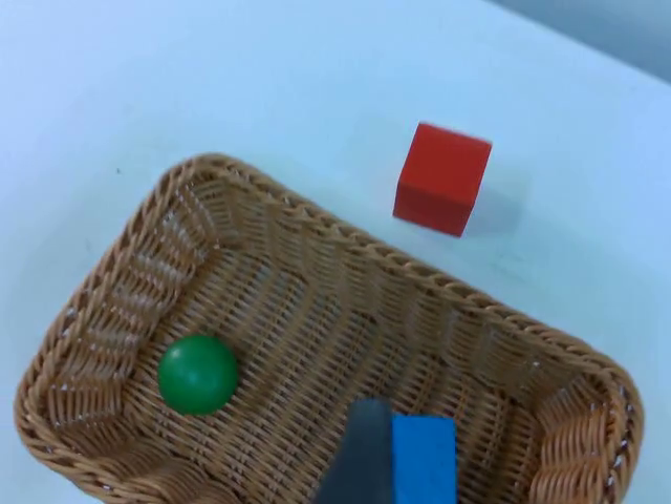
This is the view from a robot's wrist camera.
Tell me the distance from the camera to point 540,232. 0.436 metres.
how much further back is point 452,219 compared to point 172,484 0.071 metres.
what depth is point 116,212 at 0.436 metres.
I want to know how far point 440,389 is from the camera. 0.387 metres.
distance from camera to point 629,316? 0.414 metres.
Given 1.2 metres, is point 396,36 nearer the camera than that? Reply YES or NO. YES.
Point 540,232 to point 452,219, how far? 0.068 metres.
